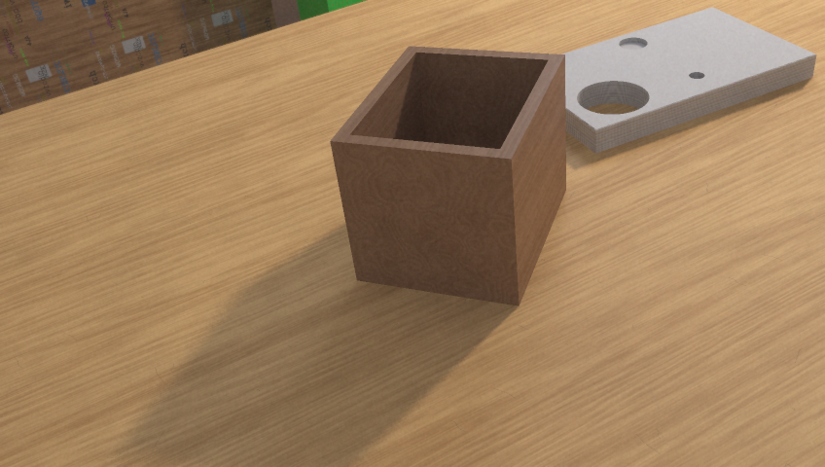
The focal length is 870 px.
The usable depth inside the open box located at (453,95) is 7.5 cm.
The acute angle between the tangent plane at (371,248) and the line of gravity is 0°.
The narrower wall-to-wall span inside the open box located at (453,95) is 7.1 cm.
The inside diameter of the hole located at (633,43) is 1.9 cm.
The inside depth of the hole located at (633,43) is 0.3 cm.
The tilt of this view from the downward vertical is 54°.
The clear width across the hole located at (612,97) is 4.3 cm.
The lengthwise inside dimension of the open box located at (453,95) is 8.7 cm.
